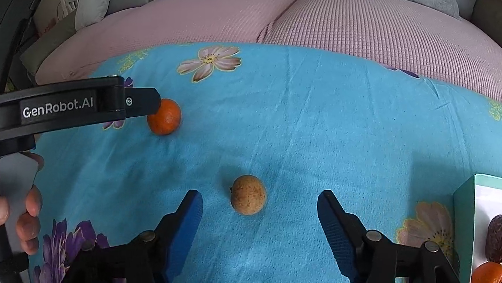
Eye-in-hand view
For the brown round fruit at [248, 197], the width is 0.02 m.
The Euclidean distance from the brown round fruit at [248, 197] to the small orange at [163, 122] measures 0.11 m.
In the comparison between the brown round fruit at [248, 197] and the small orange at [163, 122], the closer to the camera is the brown round fruit.
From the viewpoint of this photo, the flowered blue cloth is 0.18 m away.
